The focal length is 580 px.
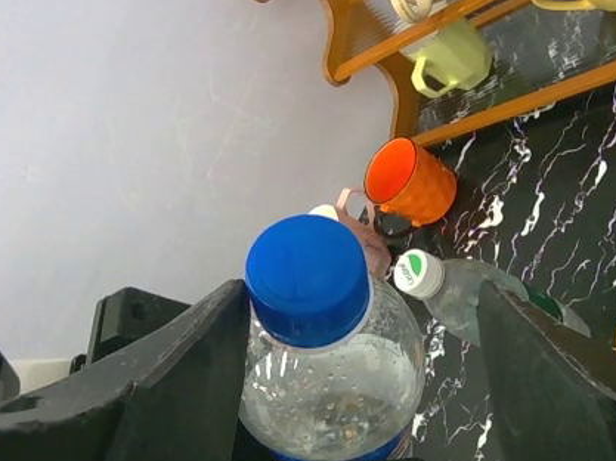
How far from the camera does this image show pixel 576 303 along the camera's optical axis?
0.54 meters

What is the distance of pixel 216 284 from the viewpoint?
84.2cm

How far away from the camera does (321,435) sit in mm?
187

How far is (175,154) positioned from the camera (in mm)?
771

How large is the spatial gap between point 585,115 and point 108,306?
551 millimetres

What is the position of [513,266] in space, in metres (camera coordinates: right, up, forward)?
(0.223, -0.039, 0.610)

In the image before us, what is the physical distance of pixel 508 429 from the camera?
112mm

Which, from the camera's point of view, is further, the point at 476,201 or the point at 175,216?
the point at 175,216

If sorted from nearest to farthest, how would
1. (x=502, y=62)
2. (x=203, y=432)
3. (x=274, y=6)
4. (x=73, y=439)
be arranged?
(x=73, y=439)
(x=203, y=432)
(x=502, y=62)
(x=274, y=6)

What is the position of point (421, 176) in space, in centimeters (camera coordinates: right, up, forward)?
(13.5, 6.4, 67.7)

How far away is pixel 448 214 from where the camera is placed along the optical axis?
0.72m

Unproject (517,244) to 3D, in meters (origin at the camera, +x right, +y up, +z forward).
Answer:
(0.230, -0.016, 0.617)

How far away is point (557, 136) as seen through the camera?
2.045 ft

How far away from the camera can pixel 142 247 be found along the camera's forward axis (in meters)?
0.78

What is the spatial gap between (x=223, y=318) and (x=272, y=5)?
2.405 ft

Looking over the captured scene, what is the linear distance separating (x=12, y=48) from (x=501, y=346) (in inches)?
27.15

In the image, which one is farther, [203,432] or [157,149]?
[157,149]

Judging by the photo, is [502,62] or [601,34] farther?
[502,62]

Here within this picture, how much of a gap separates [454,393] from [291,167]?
1.323ft

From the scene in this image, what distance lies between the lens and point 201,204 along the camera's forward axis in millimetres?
804

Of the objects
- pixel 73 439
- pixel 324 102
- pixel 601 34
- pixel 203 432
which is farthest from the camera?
pixel 324 102

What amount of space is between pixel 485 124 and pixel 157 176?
1.386ft

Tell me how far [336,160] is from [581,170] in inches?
15.36
